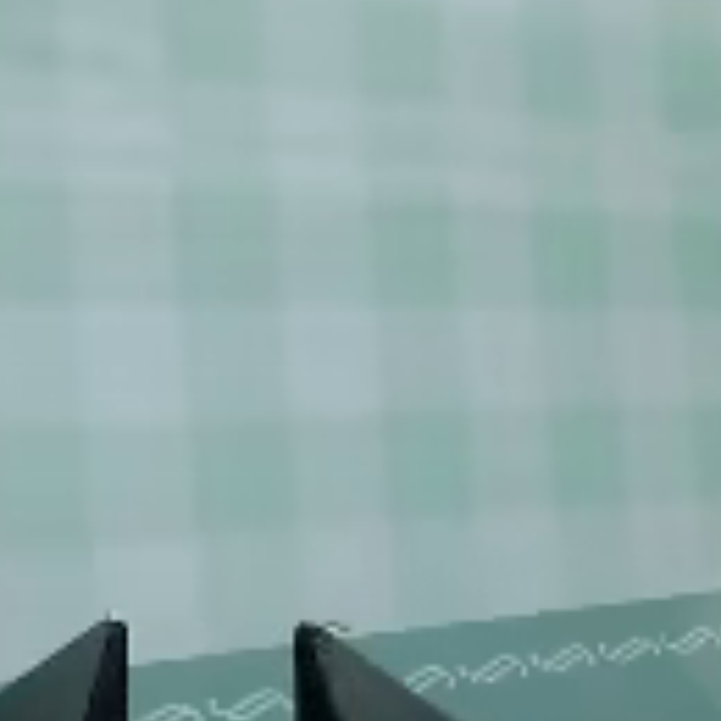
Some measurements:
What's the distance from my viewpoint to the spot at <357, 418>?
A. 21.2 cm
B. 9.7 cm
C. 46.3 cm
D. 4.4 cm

C. 46.3 cm

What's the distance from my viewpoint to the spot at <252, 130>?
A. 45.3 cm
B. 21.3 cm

A. 45.3 cm

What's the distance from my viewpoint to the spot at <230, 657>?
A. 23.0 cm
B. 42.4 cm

B. 42.4 cm

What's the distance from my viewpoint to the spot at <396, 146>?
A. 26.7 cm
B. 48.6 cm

B. 48.6 cm

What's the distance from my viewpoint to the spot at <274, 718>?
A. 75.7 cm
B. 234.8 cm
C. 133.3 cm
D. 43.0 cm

D. 43.0 cm

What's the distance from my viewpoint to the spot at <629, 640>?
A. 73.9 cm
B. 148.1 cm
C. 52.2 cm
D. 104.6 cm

C. 52.2 cm

